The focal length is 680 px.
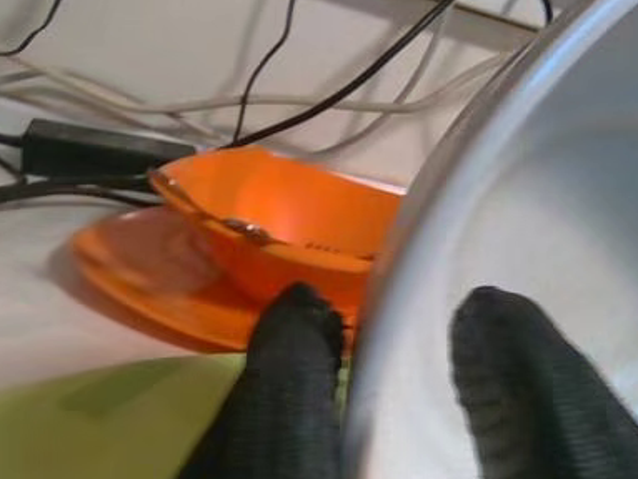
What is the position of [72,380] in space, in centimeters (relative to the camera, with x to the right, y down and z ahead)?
(-10.0, 5.8, 27.3)

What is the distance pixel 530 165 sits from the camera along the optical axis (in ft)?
0.432

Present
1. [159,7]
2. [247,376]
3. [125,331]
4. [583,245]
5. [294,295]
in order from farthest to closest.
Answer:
1. [159,7]
2. [125,331]
3. [583,245]
4. [294,295]
5. [247,376]

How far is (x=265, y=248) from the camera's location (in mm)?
335

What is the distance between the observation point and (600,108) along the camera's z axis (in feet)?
0.428

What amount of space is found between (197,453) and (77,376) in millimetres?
227

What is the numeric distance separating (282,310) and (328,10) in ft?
1.706

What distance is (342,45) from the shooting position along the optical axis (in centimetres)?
58.7

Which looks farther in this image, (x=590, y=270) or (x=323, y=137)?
(x=323, y=137)

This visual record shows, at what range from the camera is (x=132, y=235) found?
0.424 meters

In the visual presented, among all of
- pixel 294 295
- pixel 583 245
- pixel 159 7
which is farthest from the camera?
pixel 159 7

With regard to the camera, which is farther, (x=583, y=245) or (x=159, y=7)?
(x=159, y=7)

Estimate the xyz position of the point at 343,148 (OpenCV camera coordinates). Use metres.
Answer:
(0.023, -0.082, 0.625)

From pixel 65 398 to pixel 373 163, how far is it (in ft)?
1.382

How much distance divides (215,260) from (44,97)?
0.280 m

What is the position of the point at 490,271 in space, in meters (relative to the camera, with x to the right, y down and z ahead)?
(0.034, 0.007, 0.134)

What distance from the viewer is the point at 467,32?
23.44 inches

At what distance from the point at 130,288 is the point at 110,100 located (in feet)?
0.818

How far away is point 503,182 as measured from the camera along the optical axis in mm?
130

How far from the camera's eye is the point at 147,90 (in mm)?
572

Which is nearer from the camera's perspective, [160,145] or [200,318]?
[200,318]

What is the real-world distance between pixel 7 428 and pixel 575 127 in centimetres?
21.0

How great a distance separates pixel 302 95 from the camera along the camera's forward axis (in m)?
0.577
